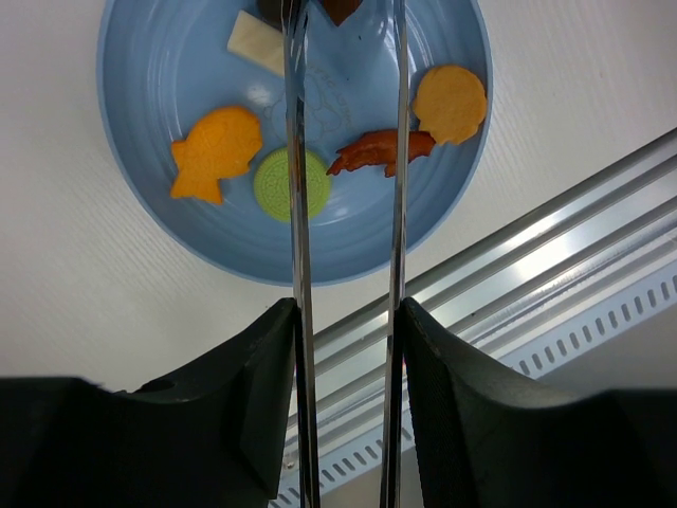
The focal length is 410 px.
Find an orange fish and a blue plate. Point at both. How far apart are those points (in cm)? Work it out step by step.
Orange fish: pixel (214, 151), depth ~ 21.9 cm
Blue plate: pixel (149, 64), depth ~ 20.7 cm
Gap in the image plane ~ 5.1 cm
Depth gap = 21.9 - 20.7 = 1.2 cm
Straight-line distance = sqrt(gap in the image plane**2 + depth gap**2) = sqrt(5.1**2 + 1.2**2) = 5.2 cm
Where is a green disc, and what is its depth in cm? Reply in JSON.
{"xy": [272, 186], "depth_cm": 23.9}
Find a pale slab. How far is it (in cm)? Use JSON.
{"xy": [256, 43], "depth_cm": 20.6}
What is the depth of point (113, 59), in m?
0.195
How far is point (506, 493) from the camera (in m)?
0.057
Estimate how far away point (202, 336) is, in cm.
28.5
